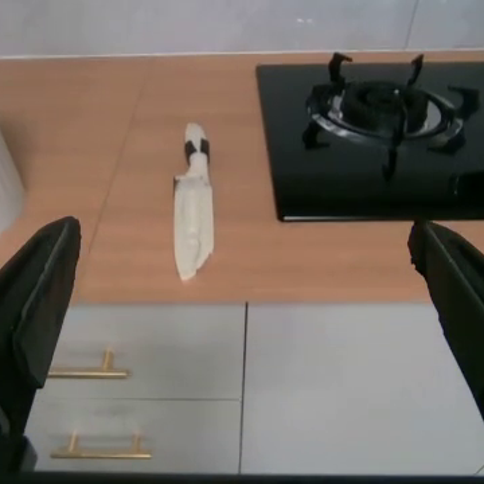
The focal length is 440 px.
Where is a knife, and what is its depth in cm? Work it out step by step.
Position in the image: (192, 187)
Edges: (175, 202), (211, 202)
Apparent span = 211 - 175 = 36 px
Actual span ≈ 4.0 cm
Distance = focal length × actual span / apparent span = 440 × 4.0 / 36 = 48.9 cm
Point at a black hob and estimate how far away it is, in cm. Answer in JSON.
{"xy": [408, 141], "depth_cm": 57.8}
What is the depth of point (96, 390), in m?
0.591
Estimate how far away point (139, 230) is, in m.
0.467
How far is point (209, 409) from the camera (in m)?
0.645
